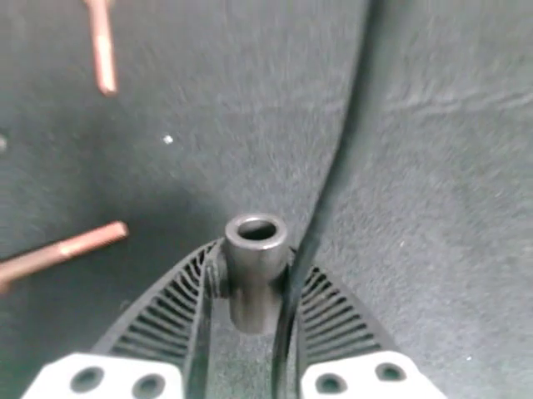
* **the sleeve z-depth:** 11.6 cm
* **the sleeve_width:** 1.8 cm
